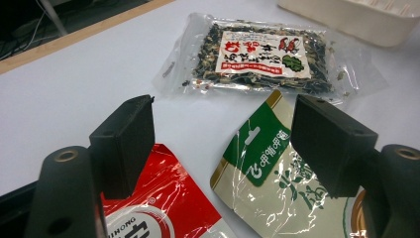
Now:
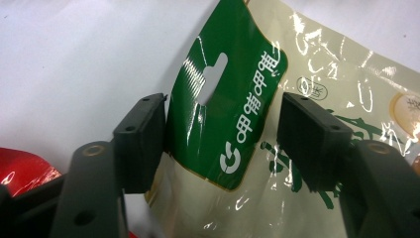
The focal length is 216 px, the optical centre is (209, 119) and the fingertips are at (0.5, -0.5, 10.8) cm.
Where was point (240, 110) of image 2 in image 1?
[263, 151]
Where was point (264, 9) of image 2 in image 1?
[282, 113]
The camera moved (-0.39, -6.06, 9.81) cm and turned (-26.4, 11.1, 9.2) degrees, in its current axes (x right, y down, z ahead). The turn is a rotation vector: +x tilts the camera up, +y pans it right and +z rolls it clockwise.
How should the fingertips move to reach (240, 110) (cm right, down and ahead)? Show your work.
Match in image 1: (263, 151)
Lens distortion: small
Corrected for the turn = (263, 151) rotated by (26.4, -11.1, -9.2) degrees = (217, 44)
Disparity in y = 44 - 110 = -66 px
Pixels from centre = 44 - 119 = -75 px
Depth = (focal length * move down - pixels from centre * move ahead) / disparity = (216 * (-6.06) - (-75) * 9.81) / (-66) = (-1308.96 - (-735.75)) / (-66) = -573.21 / (-66) = 8.7 cm
Right of the camera = (x - centre x) * depth / focal length = (240 - 209) * 8.7 / 216 = 1.2 cm
Down from the camera = (y - centre y) * depth / focal length = (110 - 119) * 8.7 / 216 = -0.4 cm
From the fingertips = (right, down, depth) - fingertips = (1.2, -0.4, 8.7) - (0.5, -0.5, 10.8) = (0.7, 0.1, -2.1) cm
Would the fingertips close on that exact spot? yes
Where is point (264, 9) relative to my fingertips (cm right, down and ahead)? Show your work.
Match in image 1: (282, 113)
Lens distortion: small
Corrected for the turn = (282, 113) rotated by (26.4, -11.1, -9.2) degrees = (233, -3)
Disparity in x = 233 - 264 = -31 px
Pixels from centre = 233 - 209 = 24 px
Depth = (focal length * move right - pixels from centre * move ahead) / disparity = (216 * (-0.39) - 24 * 9.81) / (-31) = (-84.24 - 235.44) / (-31) = -319.68 / (-31) = 10.3 cm
Right of the camera = (x - centre x) * depth / focal length = (264 - 209) * 10.3 / 216 = 2.6 cm
Down from the camera = (y - centre y) * depth / focal length = (9 - 119) * 10.3 / 216 = -5.2 cm
From the fingertips = (right, down, depth) - fingertips = (2.6, -5.2, 10.3) - (0.5, -0.5, 10.8) = (2.1, -4.7, -0.5) cm
Would the fingertips close on that exact spot? no
